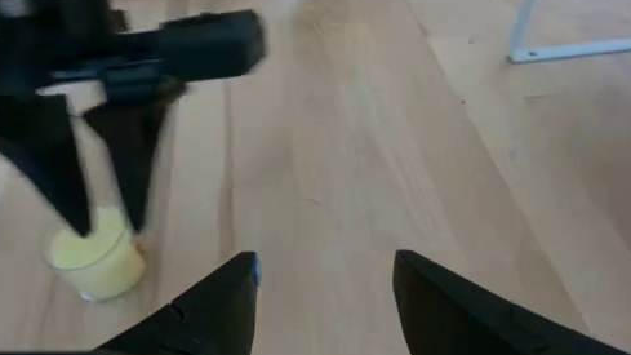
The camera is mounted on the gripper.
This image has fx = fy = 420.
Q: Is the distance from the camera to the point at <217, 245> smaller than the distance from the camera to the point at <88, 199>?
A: No
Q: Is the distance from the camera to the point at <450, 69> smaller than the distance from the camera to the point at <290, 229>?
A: No
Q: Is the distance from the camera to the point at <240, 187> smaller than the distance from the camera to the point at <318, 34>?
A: Yes
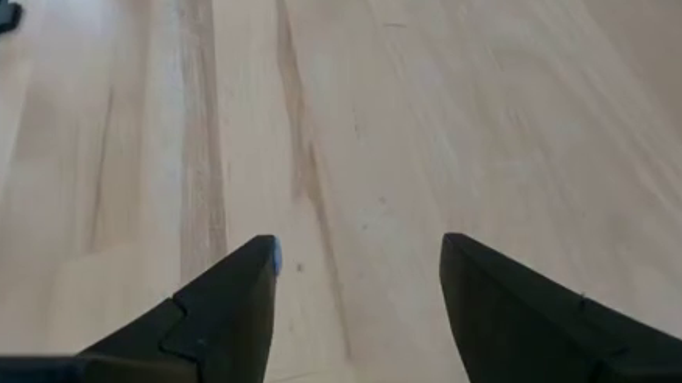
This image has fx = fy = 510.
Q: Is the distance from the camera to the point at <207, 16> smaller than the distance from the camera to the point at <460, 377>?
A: No
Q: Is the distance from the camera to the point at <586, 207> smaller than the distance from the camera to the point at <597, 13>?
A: Yes
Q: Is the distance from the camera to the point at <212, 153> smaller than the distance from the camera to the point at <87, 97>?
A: Yes
